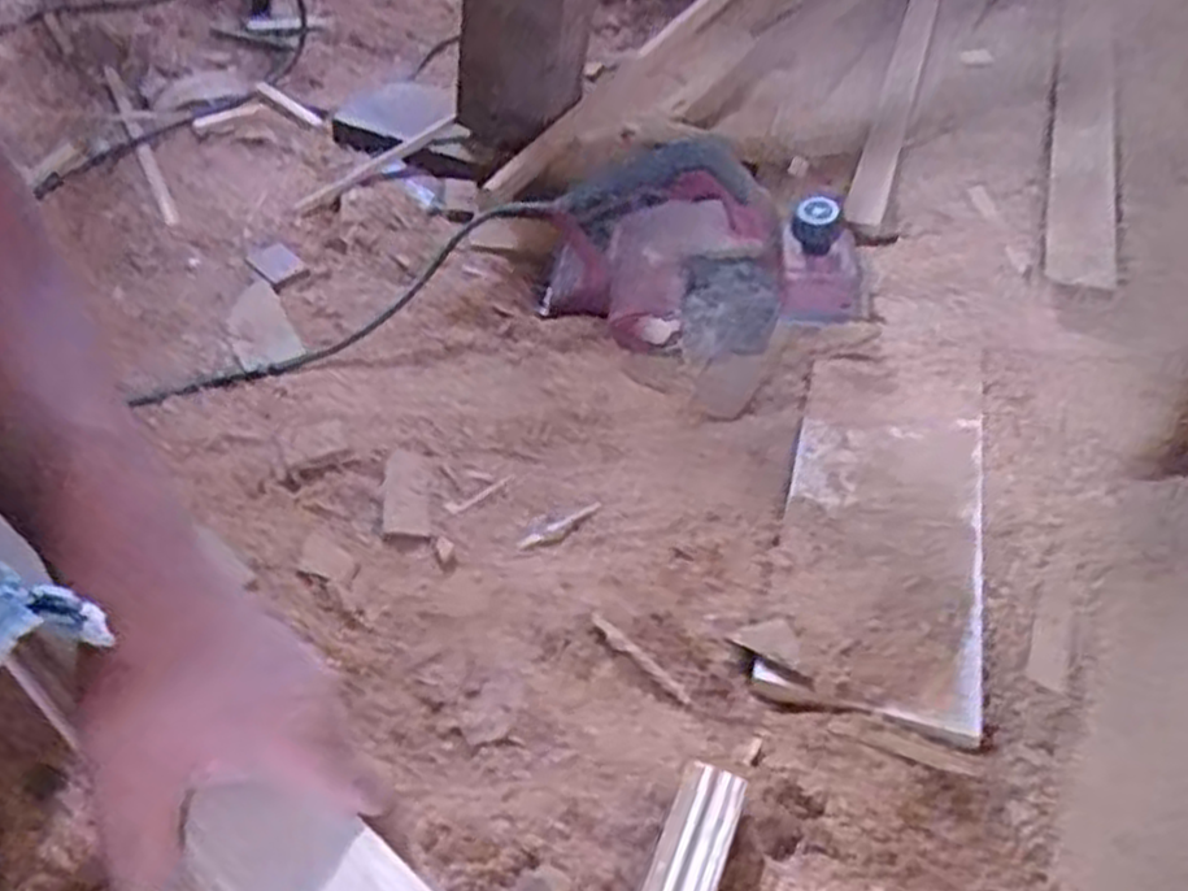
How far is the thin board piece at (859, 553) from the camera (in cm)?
69.2
